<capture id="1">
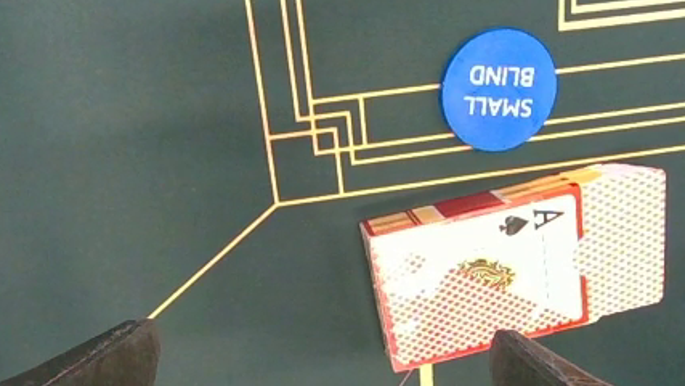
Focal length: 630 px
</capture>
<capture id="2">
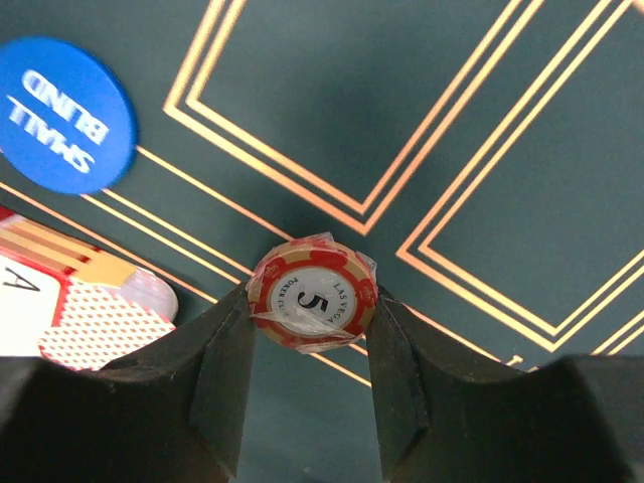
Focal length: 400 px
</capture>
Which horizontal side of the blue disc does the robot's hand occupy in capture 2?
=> right
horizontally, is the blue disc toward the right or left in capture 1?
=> right
